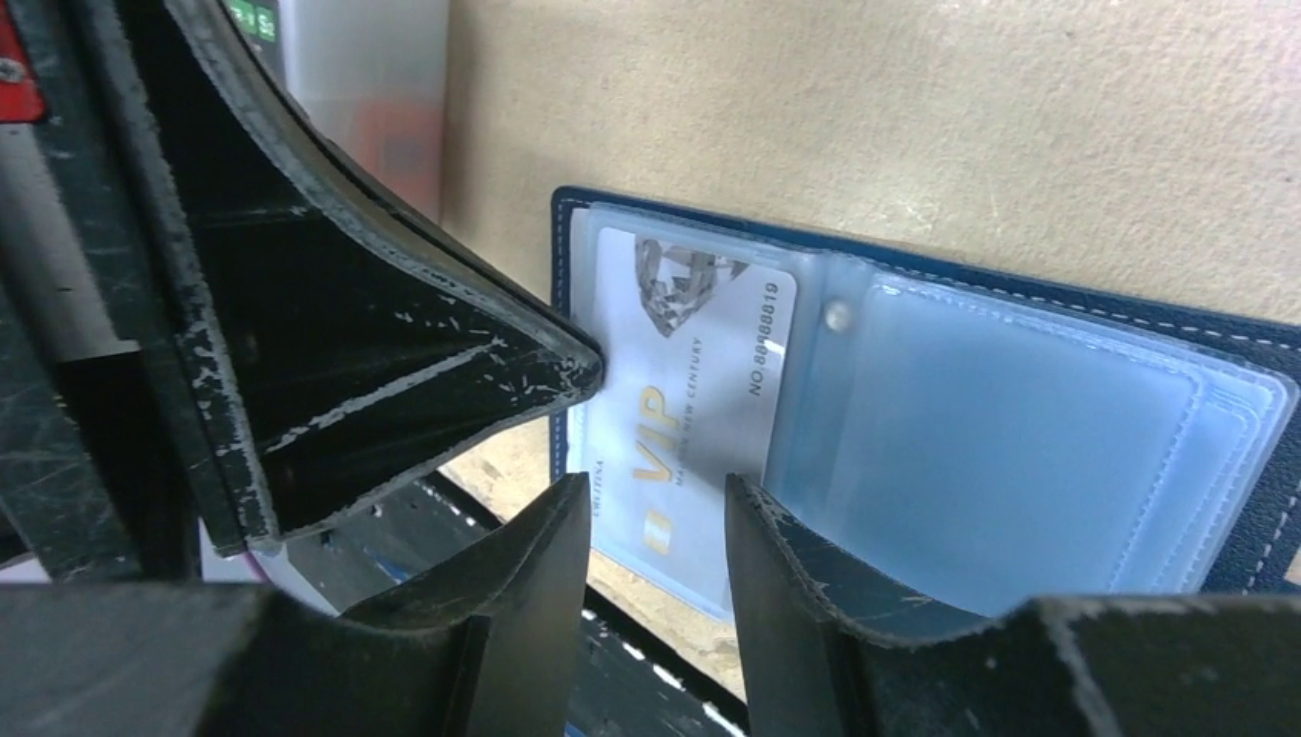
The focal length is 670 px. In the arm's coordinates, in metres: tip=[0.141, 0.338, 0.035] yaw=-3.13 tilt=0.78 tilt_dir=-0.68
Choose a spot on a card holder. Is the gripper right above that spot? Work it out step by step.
Card holder: at (1022, 446)
Going straight down, the gripper lands at: (699, 466)
Offset right in the image ≈ 0.066 m
Offset up in the image ≈ 0.023 m
Image right, in the arm's axes = (cos(yaw), sin(yaw)) = (cos(-3.13), sin(-3.13)) = (-1.000, -0.012)
Image up, in the arm's axes = (-sin(yaw), cos(yaw)) = (0.012, -1.000)
Move = offset right × image right + offset up × image up = 0.066 × (-1.000, -0.012) + 0.023 × (0.012, -1.000) = (-0.066, -0.024) m
New position = tip + move = (0.141, 0.338) + (-0.066, -0.024) = (0.075, 0.314) m
Distance to move = √((-0.066)² + (-0.024)²) = 0.070 m
Lined up (within 0.02 m)? 0.070 ≥ 0.02, so no
